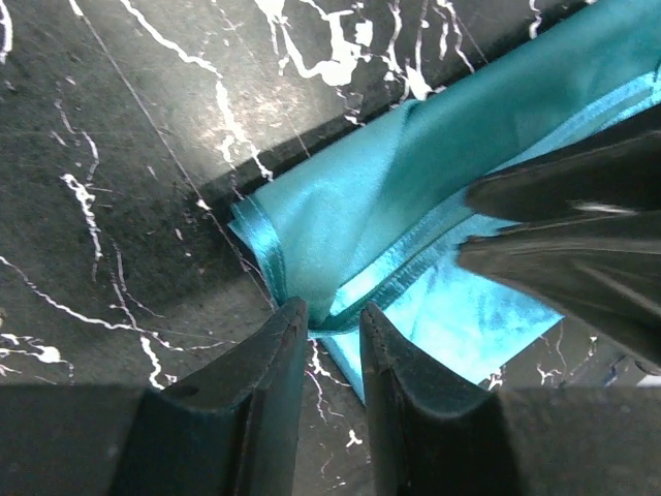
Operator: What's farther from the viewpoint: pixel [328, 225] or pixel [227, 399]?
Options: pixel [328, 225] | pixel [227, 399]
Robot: pixel [328, 225]
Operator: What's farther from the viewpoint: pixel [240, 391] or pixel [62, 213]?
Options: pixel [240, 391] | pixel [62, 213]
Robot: pixel [62, 213]
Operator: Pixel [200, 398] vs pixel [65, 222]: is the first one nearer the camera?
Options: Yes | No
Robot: Yes
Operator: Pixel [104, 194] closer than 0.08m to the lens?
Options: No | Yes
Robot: No
